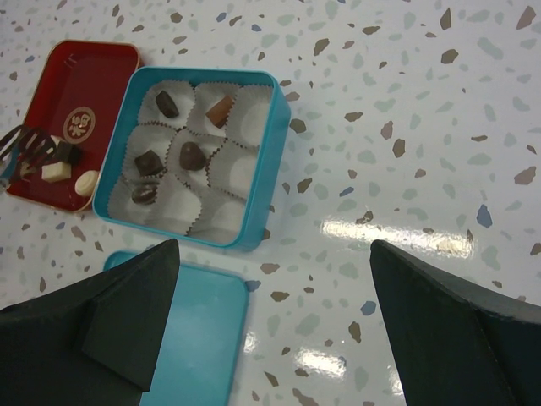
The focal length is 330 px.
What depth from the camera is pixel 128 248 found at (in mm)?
405

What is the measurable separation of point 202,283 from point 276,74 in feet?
0.850

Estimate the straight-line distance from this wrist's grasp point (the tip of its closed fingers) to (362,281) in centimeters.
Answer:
20.3

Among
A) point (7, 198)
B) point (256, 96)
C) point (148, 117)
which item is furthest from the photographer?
point (7, 198)

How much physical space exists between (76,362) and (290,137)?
1.080 feet

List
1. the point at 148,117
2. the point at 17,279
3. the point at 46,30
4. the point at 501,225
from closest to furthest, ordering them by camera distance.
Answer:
the point at 501,225
the point at 148,117
the point at 17,279
the point at 46,30

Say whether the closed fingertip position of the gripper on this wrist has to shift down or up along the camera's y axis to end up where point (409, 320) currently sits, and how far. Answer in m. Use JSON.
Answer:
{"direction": "down", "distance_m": 0.019}

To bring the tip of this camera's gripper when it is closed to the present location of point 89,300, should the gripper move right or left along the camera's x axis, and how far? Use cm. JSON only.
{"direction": "left", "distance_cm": 4.4}

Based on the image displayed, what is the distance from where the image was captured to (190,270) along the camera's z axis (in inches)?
14.82

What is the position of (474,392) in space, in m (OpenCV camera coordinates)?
(0.044, 0.041, 0.074)

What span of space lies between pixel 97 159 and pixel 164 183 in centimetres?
13.8

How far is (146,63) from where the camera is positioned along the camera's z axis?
0.457m

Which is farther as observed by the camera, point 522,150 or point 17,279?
point 17,279

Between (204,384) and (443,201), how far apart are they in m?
0.306

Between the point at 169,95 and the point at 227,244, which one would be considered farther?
the point at 169,95

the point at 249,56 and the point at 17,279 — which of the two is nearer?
the point at 249,56

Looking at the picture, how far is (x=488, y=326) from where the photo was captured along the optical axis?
0.220 feet

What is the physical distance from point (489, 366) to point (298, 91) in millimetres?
360

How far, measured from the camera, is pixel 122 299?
9.5 centimetres

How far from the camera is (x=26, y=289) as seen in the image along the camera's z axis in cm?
43.5

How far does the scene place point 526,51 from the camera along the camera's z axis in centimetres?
32.7

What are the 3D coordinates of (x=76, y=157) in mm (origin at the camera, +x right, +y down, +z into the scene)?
(-271, -68, 445)

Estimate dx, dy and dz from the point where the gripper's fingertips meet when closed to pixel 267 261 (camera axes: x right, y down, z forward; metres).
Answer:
(-0.009, 0.039, 0.206)

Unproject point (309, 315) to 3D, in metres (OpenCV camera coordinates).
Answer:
(0.033, 0.107, 0.333)

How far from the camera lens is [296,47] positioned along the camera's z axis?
15.67 inches

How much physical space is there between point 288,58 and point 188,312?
1.040ft

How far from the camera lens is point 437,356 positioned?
88 millimetres
